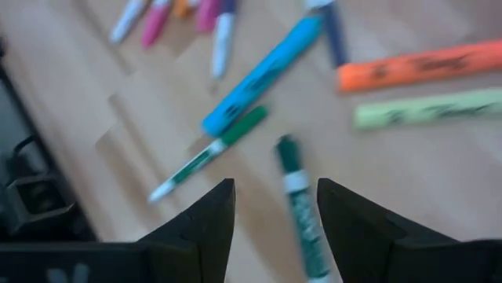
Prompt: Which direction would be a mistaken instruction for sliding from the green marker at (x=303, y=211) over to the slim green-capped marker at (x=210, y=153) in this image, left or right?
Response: Right.

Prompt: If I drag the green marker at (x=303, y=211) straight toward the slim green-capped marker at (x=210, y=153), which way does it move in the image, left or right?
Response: Left.

